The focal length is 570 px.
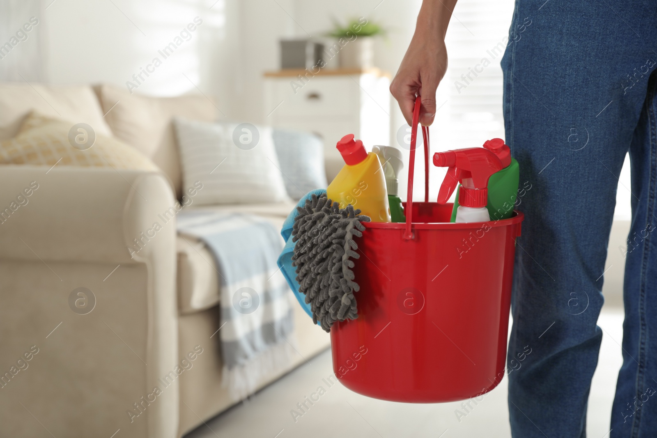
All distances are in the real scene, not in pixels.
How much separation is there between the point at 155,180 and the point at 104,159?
369 millimetres

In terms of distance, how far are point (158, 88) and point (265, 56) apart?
2.83ft

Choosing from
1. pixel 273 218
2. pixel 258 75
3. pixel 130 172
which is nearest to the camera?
pixel 130 172

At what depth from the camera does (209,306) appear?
1251 millimetres

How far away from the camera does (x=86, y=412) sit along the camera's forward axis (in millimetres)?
1138

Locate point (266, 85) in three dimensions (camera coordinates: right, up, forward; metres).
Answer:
(-0.31, 0.66, 2.82)

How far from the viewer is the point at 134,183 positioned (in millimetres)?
1011

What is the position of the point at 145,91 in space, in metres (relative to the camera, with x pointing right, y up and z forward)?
(-0.77, 0.54, 2.41)

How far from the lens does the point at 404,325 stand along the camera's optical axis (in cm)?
64

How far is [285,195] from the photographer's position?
1.97 metres

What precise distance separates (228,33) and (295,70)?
59cm

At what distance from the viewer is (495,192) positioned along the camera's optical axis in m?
0.67

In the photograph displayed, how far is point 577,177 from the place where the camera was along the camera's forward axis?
684 mm

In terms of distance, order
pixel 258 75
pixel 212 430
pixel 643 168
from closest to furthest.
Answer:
pixel 643 168 < pixel 212 430 < pixel 258 75

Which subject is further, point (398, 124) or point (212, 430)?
point (398, 124)

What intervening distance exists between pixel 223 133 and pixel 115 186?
0.94m

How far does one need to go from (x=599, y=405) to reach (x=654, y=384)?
808 mm

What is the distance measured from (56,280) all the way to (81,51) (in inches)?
49.5

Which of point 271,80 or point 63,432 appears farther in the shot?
point 271,80

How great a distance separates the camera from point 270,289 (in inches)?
55.0

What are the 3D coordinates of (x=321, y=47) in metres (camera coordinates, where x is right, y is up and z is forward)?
(-0.04, 0.86, 2.86)

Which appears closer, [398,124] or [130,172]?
[130,172]

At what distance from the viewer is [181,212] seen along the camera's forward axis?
5.42 feet
